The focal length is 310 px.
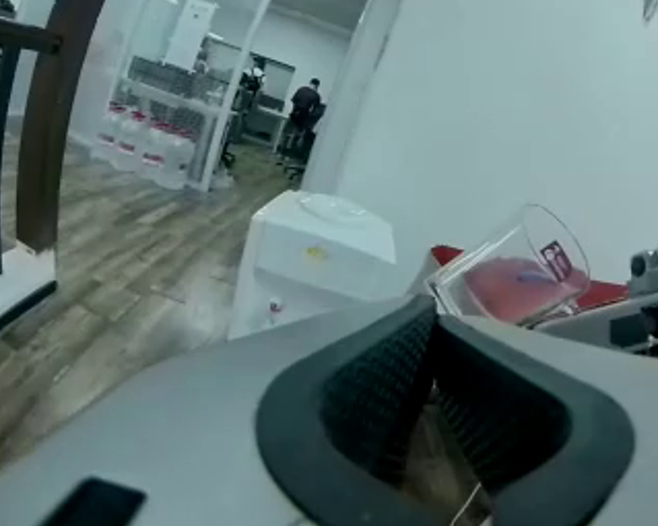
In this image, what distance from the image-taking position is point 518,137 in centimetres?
88.1

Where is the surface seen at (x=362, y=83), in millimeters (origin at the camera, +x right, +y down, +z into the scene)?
(222, -1585, 2489)

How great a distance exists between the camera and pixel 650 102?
29.49 inches

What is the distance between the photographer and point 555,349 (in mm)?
72

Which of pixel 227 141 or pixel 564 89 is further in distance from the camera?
pixel 227 141

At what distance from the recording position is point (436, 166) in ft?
3.120

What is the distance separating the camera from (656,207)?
3.123 ft

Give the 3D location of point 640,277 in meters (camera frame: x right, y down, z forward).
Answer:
(0.250, 0.032, 0.182)

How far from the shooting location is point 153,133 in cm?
264.5

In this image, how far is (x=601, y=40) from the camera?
0.678 m

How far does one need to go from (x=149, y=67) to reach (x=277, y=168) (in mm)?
2431

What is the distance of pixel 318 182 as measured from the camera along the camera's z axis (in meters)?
2.880

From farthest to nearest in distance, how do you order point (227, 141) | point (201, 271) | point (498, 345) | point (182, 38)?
point (227, 141), point (182, 38), point (201, 271), point (498, 345)

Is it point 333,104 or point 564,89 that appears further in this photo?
point 333,104

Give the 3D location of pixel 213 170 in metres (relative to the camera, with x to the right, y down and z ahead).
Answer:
(-1.154, -0.841, 3.034)

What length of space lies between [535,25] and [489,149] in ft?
1.665

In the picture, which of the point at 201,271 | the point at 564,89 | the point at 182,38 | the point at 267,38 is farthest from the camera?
the point at 267,38

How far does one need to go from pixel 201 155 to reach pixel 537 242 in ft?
10.537

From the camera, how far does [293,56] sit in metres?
4.240

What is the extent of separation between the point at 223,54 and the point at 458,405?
10.829ft

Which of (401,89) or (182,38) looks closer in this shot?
(401,89)

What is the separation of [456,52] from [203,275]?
1.732 meters

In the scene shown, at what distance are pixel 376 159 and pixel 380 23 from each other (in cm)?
222.8
